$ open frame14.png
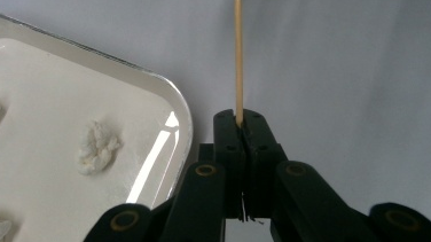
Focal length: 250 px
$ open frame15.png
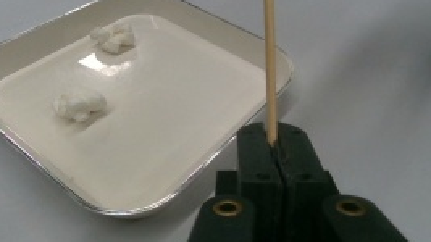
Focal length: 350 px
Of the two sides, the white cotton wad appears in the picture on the left.
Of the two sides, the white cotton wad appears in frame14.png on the left.
